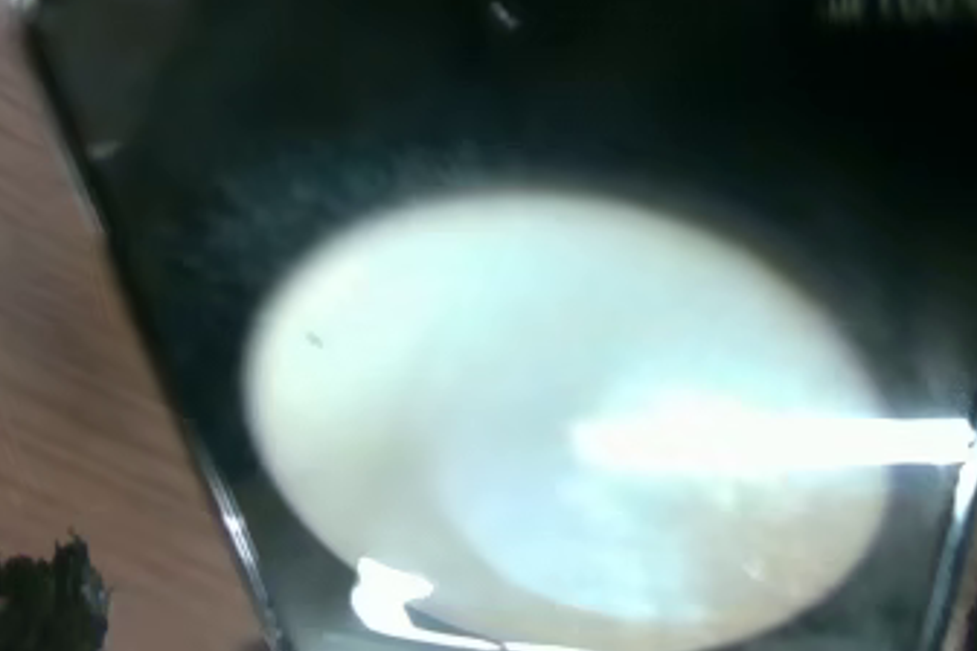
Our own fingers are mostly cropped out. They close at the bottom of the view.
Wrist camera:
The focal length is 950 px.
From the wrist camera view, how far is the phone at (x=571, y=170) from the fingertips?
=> around 5.2 centimeters
